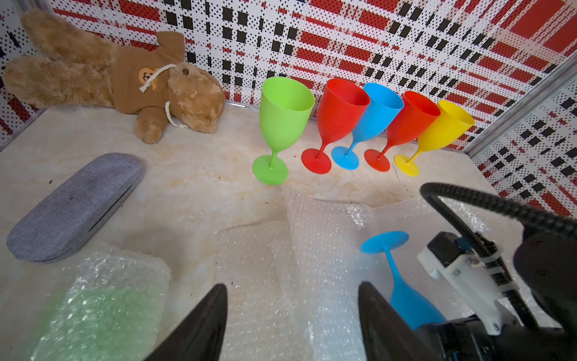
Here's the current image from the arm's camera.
- What's the camera's distance to pixel (123,209) in mm? Leave out the unit.
= 304
- If you measured straight from pixel (450,123) to pixel (79,117) with a ruler, what would you get in mm? Leave out the unit.
= 736
- camera distance: pixel (79,117) less than pixel (199,44)?
= yes
- Can you tell how far pixel (238,87) is from the camera in mm? Leave out the unit.
= 552
